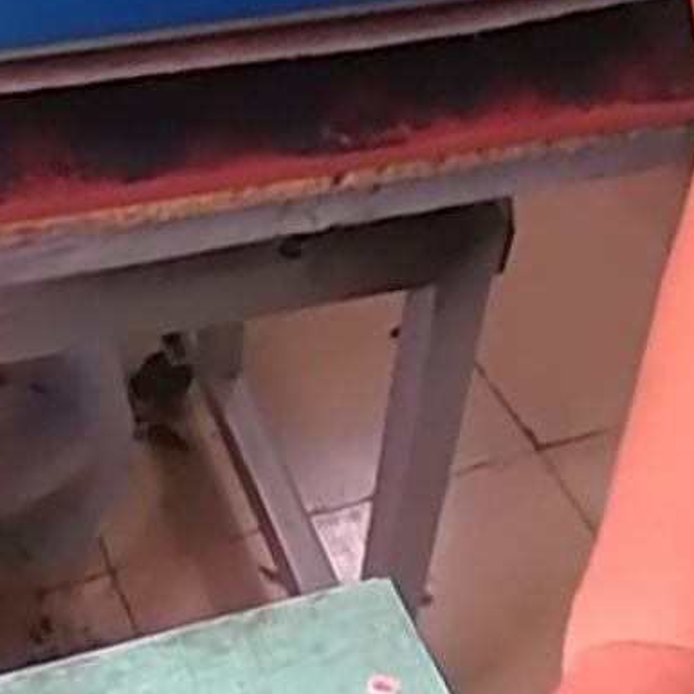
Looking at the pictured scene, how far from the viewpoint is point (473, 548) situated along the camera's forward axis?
1.58m

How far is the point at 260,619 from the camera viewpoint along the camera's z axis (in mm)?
538

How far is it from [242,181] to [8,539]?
0.93 m

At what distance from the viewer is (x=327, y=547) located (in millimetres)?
1507

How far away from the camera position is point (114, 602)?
4.804ft

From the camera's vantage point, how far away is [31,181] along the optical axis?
1.967 ft

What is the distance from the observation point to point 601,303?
1.61 meters

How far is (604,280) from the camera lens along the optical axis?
160.2cm

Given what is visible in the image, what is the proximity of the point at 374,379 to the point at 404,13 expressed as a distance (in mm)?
1043

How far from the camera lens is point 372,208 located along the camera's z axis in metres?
0.66

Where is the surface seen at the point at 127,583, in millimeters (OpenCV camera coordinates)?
(-228, 244, 1475)

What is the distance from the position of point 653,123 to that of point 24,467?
0.82 m

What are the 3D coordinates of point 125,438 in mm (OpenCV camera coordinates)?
(-228, 94, 1464)

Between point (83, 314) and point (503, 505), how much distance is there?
2.972 feet

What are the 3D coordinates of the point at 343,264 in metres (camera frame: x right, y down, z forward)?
(-0.002, -0.048, 0.826)

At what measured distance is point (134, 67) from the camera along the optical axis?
0.56 meters

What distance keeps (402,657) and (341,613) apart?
2.9 cm
